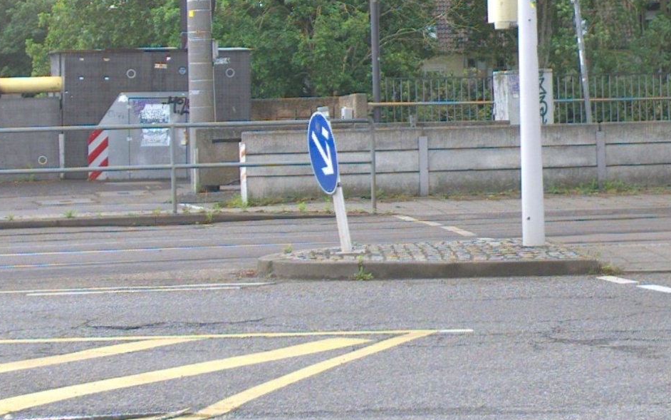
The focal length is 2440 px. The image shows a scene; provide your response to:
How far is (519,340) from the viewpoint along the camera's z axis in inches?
528

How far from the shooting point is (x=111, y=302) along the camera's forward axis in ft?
52.8

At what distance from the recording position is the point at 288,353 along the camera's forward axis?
1300 cm

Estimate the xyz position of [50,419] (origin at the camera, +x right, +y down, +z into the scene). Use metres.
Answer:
(-1.27, 0.92, 10.89)

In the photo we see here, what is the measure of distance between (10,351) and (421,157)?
1509 centimetres

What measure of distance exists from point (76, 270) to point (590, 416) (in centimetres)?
839

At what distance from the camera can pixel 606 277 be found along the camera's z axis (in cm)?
1680

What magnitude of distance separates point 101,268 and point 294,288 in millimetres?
2450

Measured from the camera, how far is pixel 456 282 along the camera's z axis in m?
16.8

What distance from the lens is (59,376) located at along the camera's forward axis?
482 inches

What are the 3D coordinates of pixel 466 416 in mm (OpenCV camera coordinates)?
(586, 914, 10978)

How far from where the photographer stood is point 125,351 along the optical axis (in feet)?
43.6

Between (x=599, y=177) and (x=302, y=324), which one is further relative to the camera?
(x=599, y=177)

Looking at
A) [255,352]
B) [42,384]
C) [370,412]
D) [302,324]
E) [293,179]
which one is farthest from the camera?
[293,179]

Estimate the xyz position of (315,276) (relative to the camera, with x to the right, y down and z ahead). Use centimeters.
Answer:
(-14, 46, 1702)

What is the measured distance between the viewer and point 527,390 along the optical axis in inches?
459

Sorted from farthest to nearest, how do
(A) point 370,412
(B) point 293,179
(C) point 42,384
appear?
1. (B) point 293,179
2. (C) point 42,384
3. (A) point 370,412

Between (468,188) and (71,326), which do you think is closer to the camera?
(71,326)

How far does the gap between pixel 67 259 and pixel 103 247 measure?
167 cm

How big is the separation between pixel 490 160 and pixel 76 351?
15294 millimetres

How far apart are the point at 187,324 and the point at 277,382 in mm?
2623

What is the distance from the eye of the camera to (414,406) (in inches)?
440

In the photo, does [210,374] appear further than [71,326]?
No
